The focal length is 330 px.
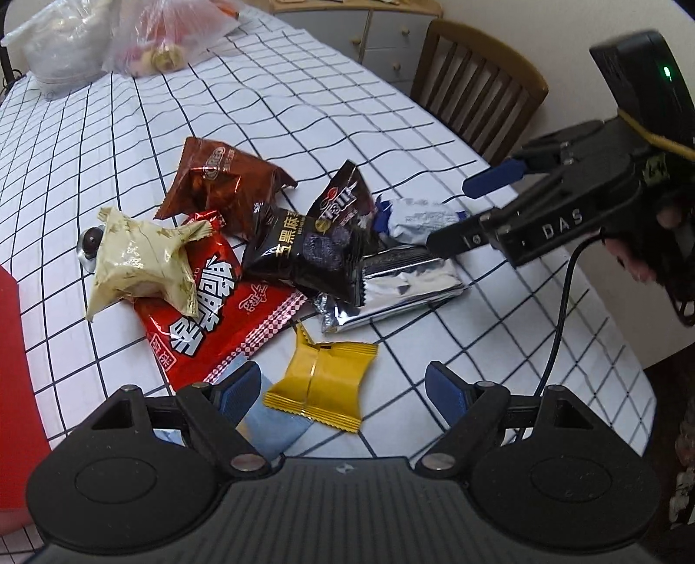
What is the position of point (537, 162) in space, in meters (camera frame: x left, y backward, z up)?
(-0.142, -0.195, 0.093)

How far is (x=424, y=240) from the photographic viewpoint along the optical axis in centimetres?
22.8

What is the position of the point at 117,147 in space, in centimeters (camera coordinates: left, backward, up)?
(25.5, -27.4, 16.0)

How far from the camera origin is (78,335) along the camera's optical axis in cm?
17.9

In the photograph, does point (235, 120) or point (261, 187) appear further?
point (235, 120)

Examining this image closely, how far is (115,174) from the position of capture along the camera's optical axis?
0.25m

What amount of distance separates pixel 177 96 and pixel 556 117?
87.2 cm

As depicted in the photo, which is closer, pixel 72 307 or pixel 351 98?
pixel 72 307

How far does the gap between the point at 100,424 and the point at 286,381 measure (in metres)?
0.12

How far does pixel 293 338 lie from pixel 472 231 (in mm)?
128

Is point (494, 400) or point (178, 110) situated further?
point (178, 110)

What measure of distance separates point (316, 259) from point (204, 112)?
0.27 meters

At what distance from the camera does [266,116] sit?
1.039 ft

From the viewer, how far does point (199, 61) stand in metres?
0.38

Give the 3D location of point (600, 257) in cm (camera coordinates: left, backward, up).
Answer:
(-72.3, -69.8, 9.0)

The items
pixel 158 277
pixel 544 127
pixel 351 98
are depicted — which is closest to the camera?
pixel 158 277

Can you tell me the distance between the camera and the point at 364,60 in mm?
774

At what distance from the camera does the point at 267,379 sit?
190mm

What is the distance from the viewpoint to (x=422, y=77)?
2.950ft

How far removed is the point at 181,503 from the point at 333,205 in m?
0.20

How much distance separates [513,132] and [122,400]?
3.153 feet

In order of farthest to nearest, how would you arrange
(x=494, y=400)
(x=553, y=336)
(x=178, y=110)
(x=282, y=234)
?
(x=178, y=110), (x=553, y=336), (x=282, y=234), (x=494, y=400)

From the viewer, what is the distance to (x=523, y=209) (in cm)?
13.1
